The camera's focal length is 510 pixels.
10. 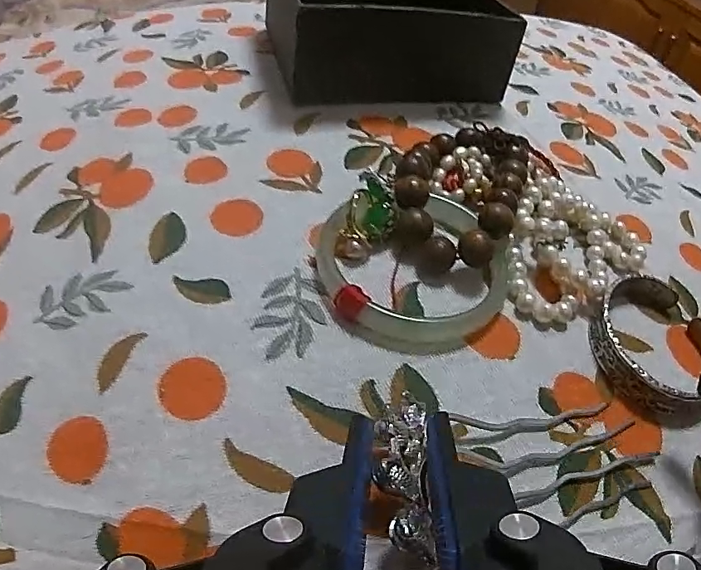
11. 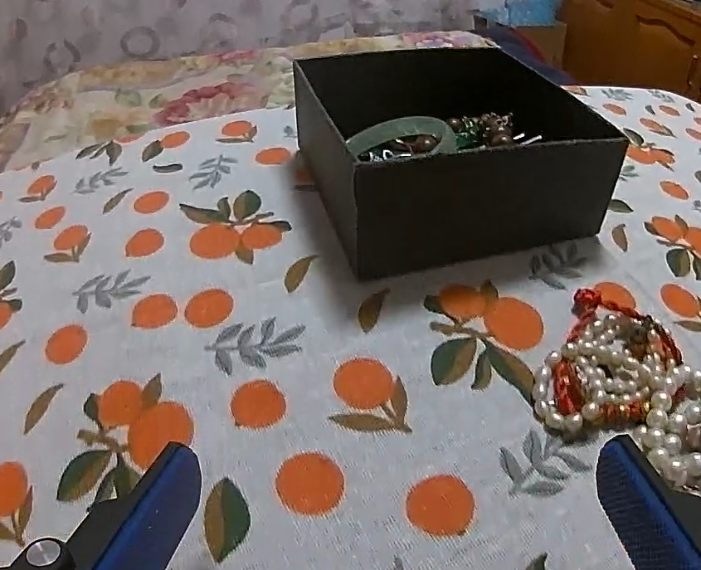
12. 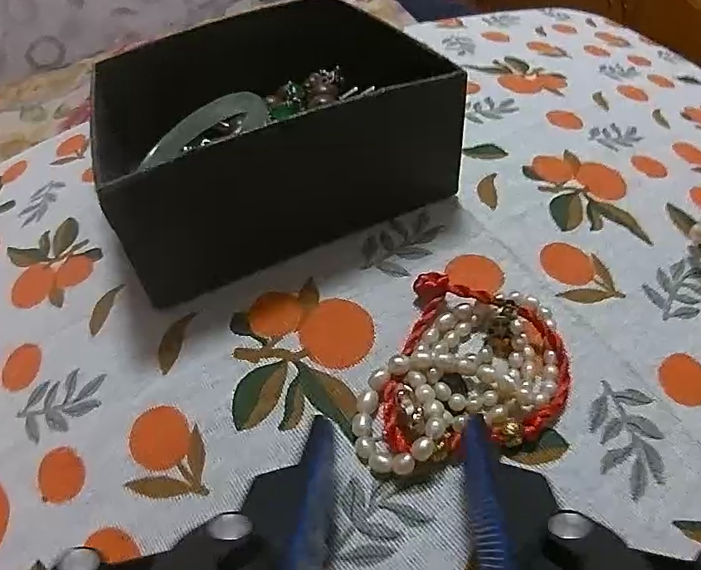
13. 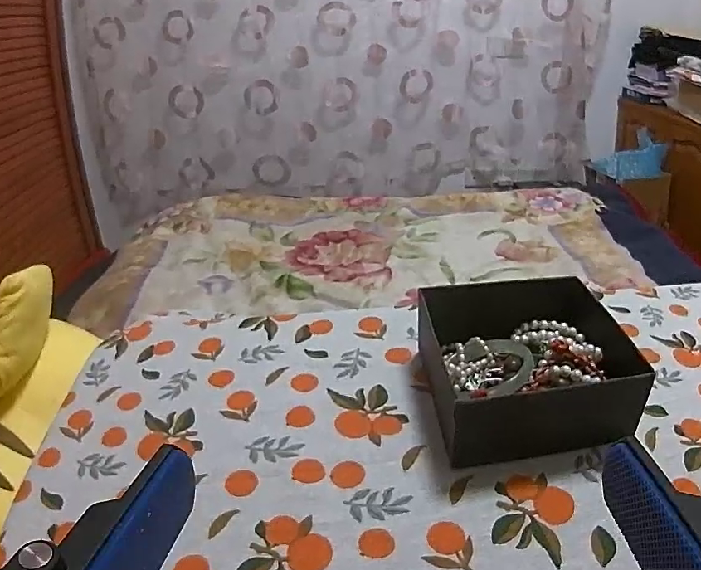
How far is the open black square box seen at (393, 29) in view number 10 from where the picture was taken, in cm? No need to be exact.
23 centimeters.

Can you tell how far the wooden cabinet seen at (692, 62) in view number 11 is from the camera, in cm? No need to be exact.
118 centimeters.

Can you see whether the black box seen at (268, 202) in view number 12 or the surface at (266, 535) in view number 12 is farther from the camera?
The black box seen at (268, 202) in view number 12.

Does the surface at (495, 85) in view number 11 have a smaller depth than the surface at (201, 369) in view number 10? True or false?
False.

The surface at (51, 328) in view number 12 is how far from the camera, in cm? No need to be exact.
18 centimeters.

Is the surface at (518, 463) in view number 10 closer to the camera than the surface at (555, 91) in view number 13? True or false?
True.

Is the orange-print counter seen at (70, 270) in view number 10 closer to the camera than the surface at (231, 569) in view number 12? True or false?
False.

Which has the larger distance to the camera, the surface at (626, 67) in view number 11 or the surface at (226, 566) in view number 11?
The surface at (626, 67) in view number 11.

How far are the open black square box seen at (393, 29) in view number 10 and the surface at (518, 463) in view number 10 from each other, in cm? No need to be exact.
21 centimeters.

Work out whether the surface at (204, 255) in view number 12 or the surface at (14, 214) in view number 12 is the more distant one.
The surface at (14, 214) in view number 12.

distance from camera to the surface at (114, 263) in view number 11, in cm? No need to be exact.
23 centimeters.

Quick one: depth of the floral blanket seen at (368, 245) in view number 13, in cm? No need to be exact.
126 centimeters.

